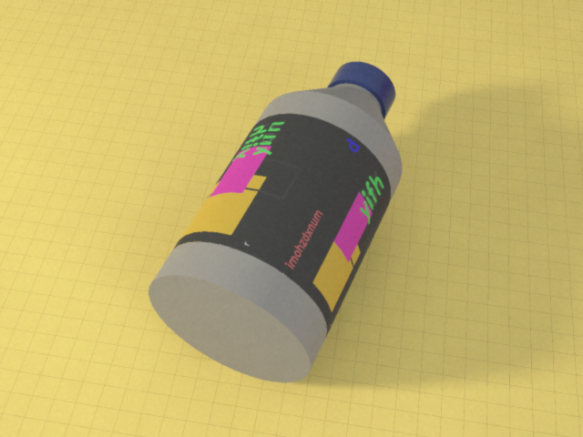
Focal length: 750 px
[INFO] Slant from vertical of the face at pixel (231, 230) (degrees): 76
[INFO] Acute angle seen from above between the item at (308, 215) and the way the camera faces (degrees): 24
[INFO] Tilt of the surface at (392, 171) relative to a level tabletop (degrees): 70
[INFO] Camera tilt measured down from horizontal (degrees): 55
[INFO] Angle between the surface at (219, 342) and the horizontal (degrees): 90
